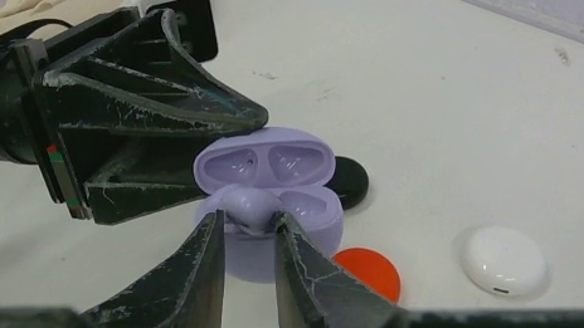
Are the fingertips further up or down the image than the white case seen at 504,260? The fingertips are further up in the image.
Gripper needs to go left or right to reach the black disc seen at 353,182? From what I can see, right.
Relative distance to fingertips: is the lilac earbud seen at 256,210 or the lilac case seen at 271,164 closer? It's the lilac earbud.
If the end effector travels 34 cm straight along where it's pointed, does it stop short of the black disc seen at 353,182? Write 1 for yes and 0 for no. 0
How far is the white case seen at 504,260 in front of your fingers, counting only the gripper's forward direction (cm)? Looks like 6.3 cm.
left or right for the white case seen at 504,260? The white case seen at 504,260? right.
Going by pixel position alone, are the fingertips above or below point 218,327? In the 2D image, the fingertips are above point 218,327.
